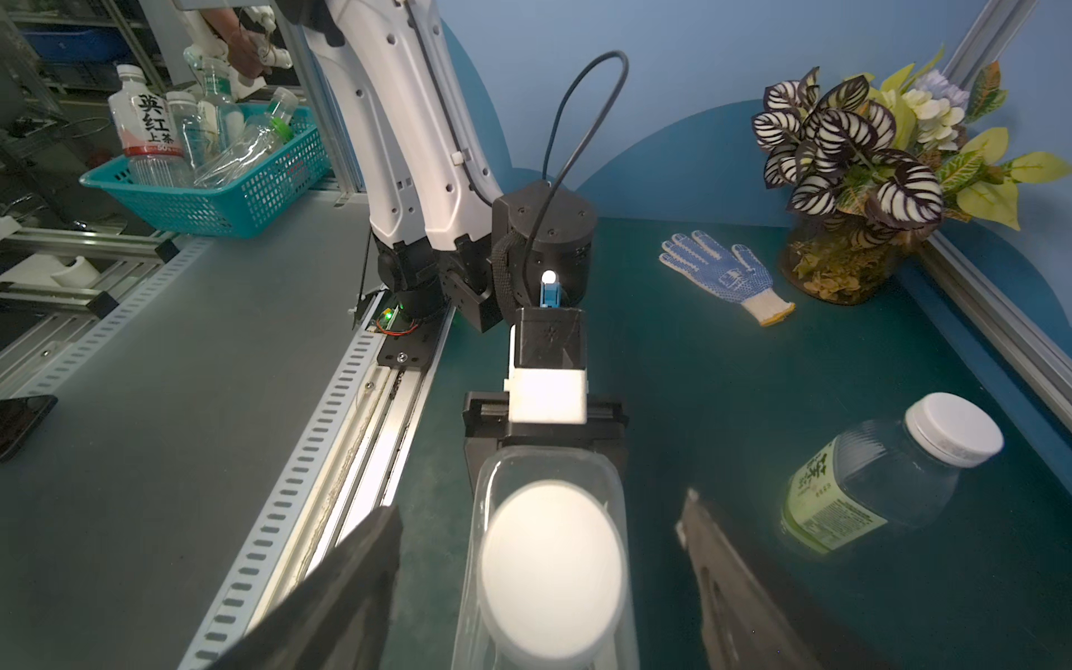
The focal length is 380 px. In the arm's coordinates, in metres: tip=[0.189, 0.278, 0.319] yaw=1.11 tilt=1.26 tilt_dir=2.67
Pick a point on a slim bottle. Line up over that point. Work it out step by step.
Slim bottle: at (880, 478)
Spot straight below the gripper: (529, 665)
Gap right in the image ≈ 0.247 m
Gap up in the image ≈ 0.085 m
Image right, in the arm's axes = (cos(yaw), sin(yaw)) = (cos(1.11), sin(1.11)) = (0.445, 0.896)
Image up, in the arm's axes = (-sin(yaw), cos(yaw)) = (-0.896, 0.445)
Move = gap right · image right + gap up · image up = 0.247 · (0.445, 0.896) + 0.085 · (-0.896, 0.445) = (0.034, 0.259) m
Goal = tip + move = (0.189, 0.278) + (0.034, 0.259) = (0.223, 0.537) m
Length of the move = √(0.034² + 0.259²) = 0.261 m
Lined up before moving (within 0.02 m)? 0.261 ≥ 0.02, so no
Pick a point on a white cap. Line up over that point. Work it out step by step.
White cap: at (958, 434)
Spot straight below the gripper: (529, 665)
Gap right in the image ≈ 0.260 m
Gap up in the image ≈ 0.086 m
Image right, in the arm's axes = (cos(yaw), sin(yaw)) = (cos(1.11), sin(1.11)) = (0.445, 0.896)
Image up, in the arm's axes = (-sin(yaw), cos(yaw)) = (-0.896, 0.445)
Move = gap right · image right + gap up · image up = 0.260 · (0.445, 0.896) + 0.086 · (-0.896, 0.445) = (0.039, 0.271) m
Goal = tip + move = (0.189, 0.278) + (0.039, 0.271) = (0.228, 0.549) m
Length of the move = √(0.039² + 0.271²) = 0.274 m
Lined up before moving (within 0.02 m)? 0.274 ≥ 0.02, so no
